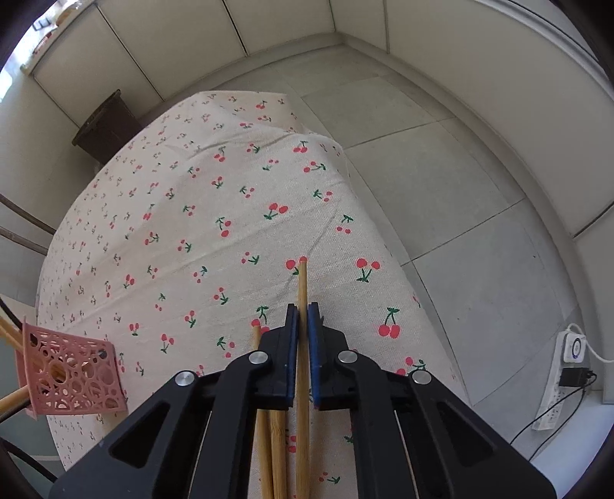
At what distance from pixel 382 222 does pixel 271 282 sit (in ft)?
1.09

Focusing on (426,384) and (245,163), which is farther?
(245,163)

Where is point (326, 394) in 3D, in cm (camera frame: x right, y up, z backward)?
(0.8, -4.6, -6.7)

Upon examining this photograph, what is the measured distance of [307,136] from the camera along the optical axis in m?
0.20

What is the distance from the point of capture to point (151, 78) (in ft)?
1.96

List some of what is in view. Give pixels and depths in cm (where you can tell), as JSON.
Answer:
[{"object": "cherry-print cloth", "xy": [192, 192], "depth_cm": 18.5}, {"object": "power strip", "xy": [549, 397]}, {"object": "pink basket", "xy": [73, 376]}]

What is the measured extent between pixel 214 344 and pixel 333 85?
0.78m

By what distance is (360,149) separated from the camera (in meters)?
0.49

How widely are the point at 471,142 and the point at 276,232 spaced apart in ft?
1.94

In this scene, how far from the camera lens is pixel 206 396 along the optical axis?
6.5 cm

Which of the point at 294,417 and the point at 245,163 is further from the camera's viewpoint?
the point at 245,163

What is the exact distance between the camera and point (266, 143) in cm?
19.3

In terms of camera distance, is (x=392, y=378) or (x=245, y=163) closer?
(x=392, y=378)

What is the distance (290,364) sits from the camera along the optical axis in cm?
8.2

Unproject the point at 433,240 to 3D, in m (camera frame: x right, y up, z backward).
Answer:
(0.238, 0.024, -0.386)

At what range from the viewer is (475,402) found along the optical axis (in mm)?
266

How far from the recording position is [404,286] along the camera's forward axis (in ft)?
0.43

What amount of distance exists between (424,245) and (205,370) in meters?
0.39
